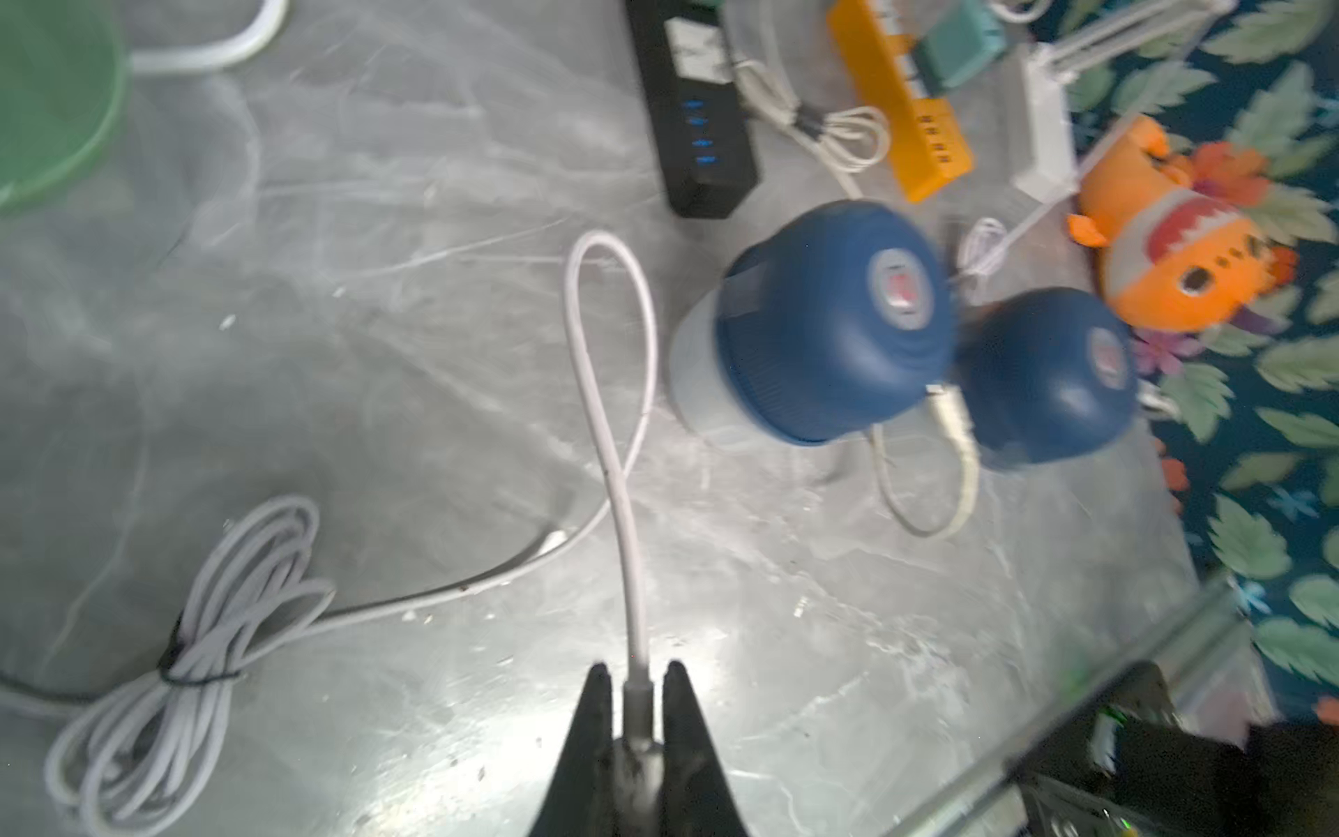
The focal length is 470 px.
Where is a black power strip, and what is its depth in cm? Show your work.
Position in the image: (708, 169)
Opposite edges: (649, 114), (737, 94)
Apparent size = √((737 - 649)² + (114 - 94)²) = 90 px
Physical size ≈ 5.3 cm
Depth = focal length × physical size / apparent size = 470 × 5.3 / 90 = 27.7 cm
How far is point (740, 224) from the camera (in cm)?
30.0
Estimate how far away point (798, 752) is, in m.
0.248
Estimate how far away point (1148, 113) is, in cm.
50.2
